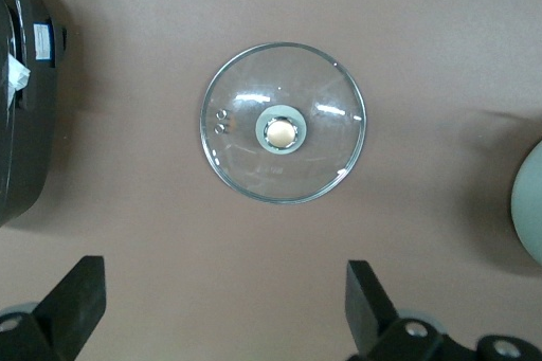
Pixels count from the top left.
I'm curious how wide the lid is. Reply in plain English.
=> About 24 cm.
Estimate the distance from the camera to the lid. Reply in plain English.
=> Somewhere near 61 cm.
